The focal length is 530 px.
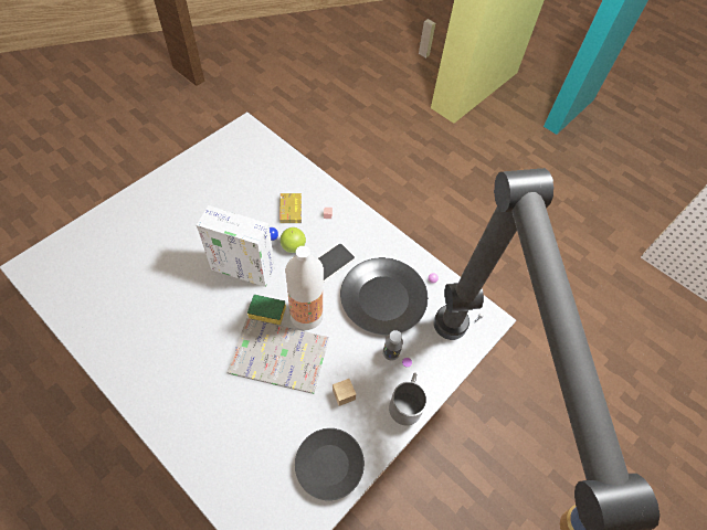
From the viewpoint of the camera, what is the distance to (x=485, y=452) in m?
1.885

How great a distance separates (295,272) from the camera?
1.199m

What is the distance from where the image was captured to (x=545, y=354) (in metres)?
2.091

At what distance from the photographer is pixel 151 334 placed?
4.539 ft

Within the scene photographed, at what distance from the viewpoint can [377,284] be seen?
4.886ft

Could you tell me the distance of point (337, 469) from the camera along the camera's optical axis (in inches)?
48.26

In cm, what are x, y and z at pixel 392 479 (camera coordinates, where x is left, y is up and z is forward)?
(-13.4, -73.2, 182.1)

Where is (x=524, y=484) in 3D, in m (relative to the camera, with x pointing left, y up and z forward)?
(-0.585, -0.752, 1.834)

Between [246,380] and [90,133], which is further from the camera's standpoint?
[90,133]

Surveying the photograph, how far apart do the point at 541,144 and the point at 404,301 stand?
1639mm

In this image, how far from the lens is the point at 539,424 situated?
1946 millimetres

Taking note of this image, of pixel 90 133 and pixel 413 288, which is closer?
pixel 413 288

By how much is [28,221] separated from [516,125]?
2.350 m

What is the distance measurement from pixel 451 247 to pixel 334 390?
1.203m

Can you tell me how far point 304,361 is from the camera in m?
1.353

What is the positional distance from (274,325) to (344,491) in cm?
44.8

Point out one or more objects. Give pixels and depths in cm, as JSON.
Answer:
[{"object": "book", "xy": [278, 356], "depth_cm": 135.8}, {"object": "sponge", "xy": [266, 309], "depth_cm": 139.7}, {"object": "bottle", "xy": [305, 289], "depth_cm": 122.5}, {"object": "plate", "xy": [329, 464], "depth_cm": 123.1}]

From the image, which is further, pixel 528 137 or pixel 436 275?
pixel 528 137
